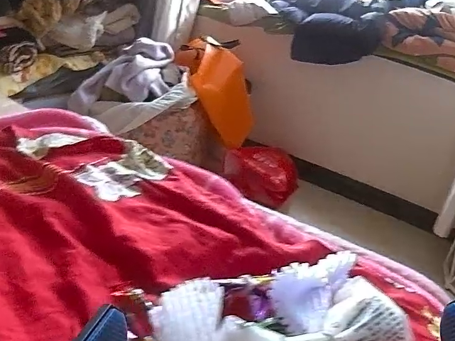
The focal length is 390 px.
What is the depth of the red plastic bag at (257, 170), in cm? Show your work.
Actual span ≈ 33.4 cm
Endpoints: (225, 156), (297, 188)
Span in pixels = √((297 − 225)² + (188 − 156)²) = 79 px
Depth = focal length × actual span / span in pixels = 390 × 33.4 / 79 = 164.9 cm
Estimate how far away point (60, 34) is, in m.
1.36
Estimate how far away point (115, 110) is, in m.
1.34
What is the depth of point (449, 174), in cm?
149.8
